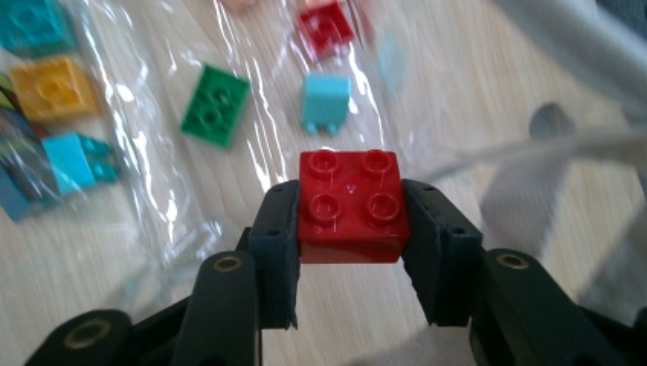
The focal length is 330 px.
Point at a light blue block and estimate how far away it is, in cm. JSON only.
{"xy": [327, 87], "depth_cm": 22.1}
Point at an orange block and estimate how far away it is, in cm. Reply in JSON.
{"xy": [52, 86], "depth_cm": 19.6}
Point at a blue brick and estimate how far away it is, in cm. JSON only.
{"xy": [37, 35], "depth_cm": 19.5}
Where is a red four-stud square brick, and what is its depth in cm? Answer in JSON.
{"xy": [353, 223], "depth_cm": 9.2}
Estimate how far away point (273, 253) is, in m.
0.07
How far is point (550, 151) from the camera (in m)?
0.29
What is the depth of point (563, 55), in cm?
30.0
